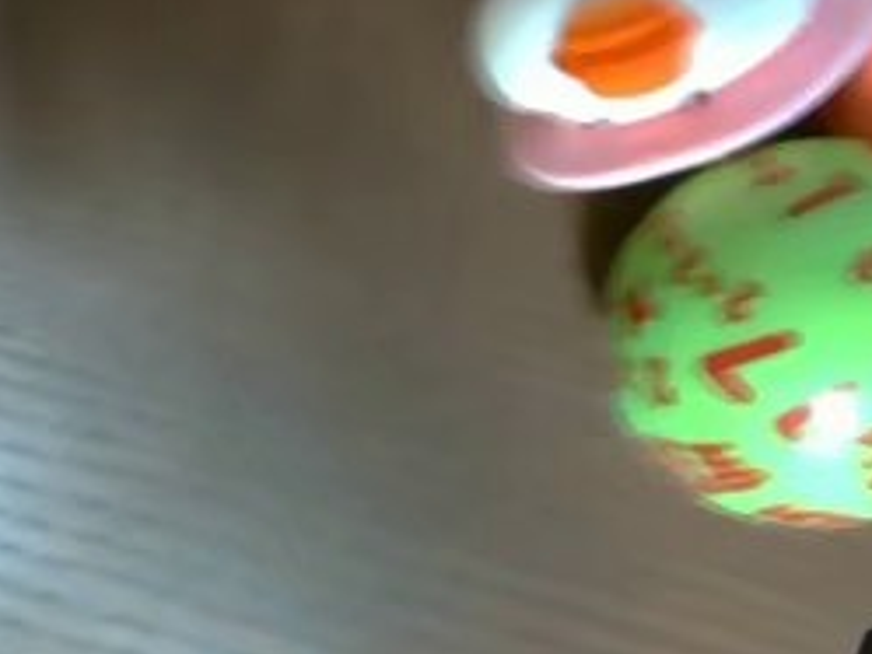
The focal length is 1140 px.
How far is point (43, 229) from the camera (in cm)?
20.9
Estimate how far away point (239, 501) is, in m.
0.22
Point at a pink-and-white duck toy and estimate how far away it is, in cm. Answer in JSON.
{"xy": [681, 8], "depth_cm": 16.6}
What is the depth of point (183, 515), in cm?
22.2
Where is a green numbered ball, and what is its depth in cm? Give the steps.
Position in the image: (821, 306)
Edges: (821, 141), (821, 526)
Apparent span = 526 − 141 = 385 px
Real span ≈ 6.1 cm
Depth = focal length × real span ÷ apparent span = 1140 × 6.1 ÷ 385 = 18.1 cm
